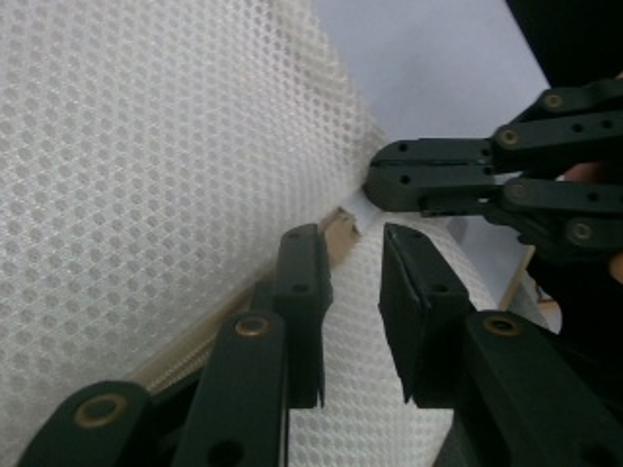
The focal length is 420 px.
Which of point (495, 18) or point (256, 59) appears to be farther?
point (495, 18)

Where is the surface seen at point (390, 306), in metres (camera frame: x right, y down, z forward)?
(0.017, 0.016, 0.093)

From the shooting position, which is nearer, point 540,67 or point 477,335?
point 477,335

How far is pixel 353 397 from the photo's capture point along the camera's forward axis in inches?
4.31

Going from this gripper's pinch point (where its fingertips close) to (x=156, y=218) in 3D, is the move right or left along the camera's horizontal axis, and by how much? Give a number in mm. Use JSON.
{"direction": "left", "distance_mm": 50}

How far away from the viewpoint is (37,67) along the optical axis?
0.102 metres

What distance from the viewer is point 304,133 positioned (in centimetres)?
14.2

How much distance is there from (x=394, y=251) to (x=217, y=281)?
4.1cm

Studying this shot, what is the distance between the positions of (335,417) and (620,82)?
139 mm

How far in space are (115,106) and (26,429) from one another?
7.8 centimetres

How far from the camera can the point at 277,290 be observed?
7.5 centimetres

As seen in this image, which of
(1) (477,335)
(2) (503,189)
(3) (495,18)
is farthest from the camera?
(3) (495,18)

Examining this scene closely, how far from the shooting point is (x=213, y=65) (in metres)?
0.132

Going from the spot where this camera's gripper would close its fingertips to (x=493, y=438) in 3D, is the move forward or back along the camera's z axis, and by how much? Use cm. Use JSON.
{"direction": "back", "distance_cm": 5.0}

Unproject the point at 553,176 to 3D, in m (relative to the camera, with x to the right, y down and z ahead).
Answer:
(0.088, -0.021, 0.152)

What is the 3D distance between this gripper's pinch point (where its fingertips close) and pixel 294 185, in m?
0.034

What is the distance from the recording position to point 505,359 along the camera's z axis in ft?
0.199

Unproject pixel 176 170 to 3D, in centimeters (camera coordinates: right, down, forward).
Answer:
(-3.8, -1.8, 11.7)

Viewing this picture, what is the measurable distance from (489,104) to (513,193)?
127 mm

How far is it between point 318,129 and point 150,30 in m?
0.059

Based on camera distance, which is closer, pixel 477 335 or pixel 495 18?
pixel 477 335

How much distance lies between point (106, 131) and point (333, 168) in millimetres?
71

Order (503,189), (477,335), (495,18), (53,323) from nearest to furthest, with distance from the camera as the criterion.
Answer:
(477,335), (53,323), (503,189), (495,18)

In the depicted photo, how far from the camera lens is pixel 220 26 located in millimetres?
137

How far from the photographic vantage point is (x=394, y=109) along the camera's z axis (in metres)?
0.189

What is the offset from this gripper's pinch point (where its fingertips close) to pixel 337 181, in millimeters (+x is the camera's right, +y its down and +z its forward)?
(0, -25, 31)

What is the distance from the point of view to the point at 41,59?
0.103 metres
